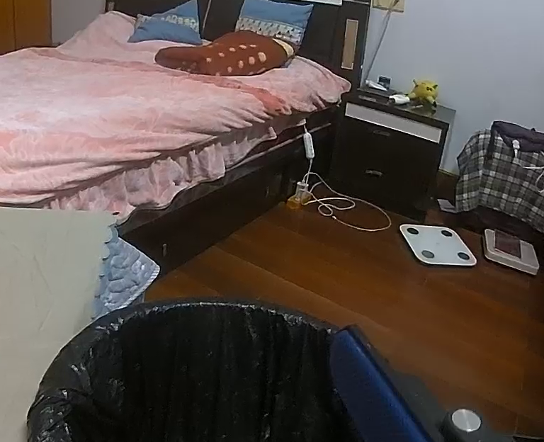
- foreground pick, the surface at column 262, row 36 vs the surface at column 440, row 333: The surface at column 440, row 333
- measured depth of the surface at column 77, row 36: 2.44m
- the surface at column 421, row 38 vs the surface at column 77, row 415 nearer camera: The surface at column 77, row 415
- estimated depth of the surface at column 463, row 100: 2.00m
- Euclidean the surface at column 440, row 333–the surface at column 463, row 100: 1.25m
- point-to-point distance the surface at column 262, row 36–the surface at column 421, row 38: 0.82m
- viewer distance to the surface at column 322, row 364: 0.46m
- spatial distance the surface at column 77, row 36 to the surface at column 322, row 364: 2.72m
